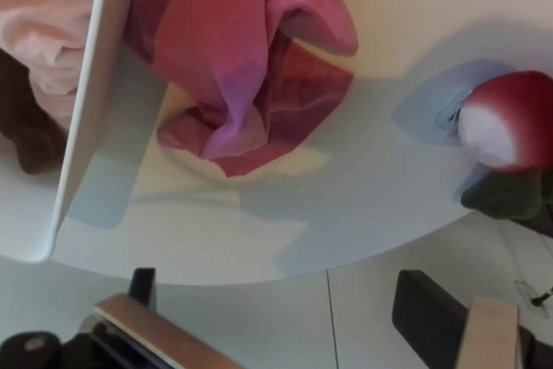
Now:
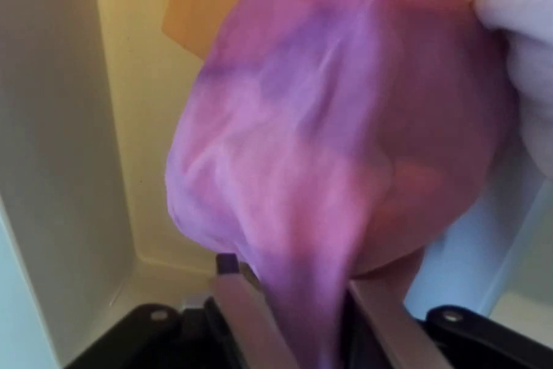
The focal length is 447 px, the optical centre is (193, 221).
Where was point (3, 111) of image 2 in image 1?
out of view
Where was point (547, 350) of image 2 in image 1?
on the gripper
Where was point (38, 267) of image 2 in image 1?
out of view
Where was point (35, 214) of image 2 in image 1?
out of view
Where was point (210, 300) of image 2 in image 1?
on the gripper
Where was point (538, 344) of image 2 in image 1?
on the gripper
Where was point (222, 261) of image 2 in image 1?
on the gripper
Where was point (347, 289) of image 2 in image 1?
on the gripper
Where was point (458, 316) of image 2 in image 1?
on the gripper
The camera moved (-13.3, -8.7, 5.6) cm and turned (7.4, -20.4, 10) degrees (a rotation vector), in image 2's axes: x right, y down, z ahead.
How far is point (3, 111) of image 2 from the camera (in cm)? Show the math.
In image 1: out of view, so can't triangulate
Depth by eye ≈ 28.1 cm
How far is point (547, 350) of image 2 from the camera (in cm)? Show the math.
In image 1: it moves with the camera, so can't triangulate
Depth by eye ≈ 10.7 cm
